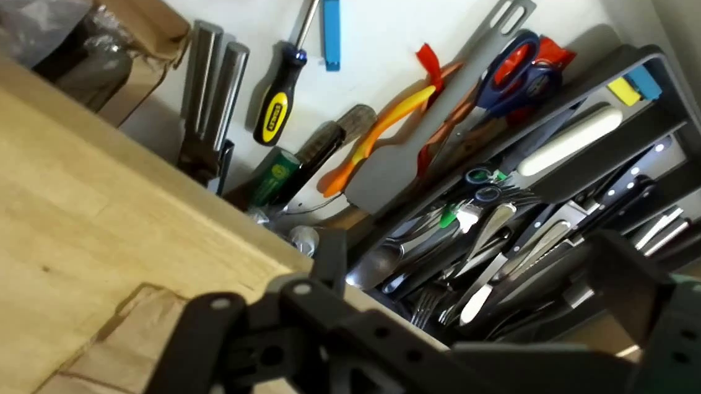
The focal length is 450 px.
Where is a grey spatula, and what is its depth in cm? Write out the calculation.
Location: (383, 178)
Endpoints: (357, 206), (527, 18)
Apparent size = √((527 - 357)² + (206 - 18)²) = 253 px
Actual size ≈ 24.1 cm
Depth = focal length × actual size / apparent size = 450 × 24.1 / 253 = 42.9 cm
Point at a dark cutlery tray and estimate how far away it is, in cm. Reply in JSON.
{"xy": [669, 116], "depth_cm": 43.8}
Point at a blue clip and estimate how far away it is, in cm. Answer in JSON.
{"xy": [330, 2], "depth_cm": 37.0}
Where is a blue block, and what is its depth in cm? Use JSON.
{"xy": [639, 76], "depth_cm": 40.0}
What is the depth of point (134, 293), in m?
0.30
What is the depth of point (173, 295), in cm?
30.0
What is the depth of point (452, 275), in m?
0.56
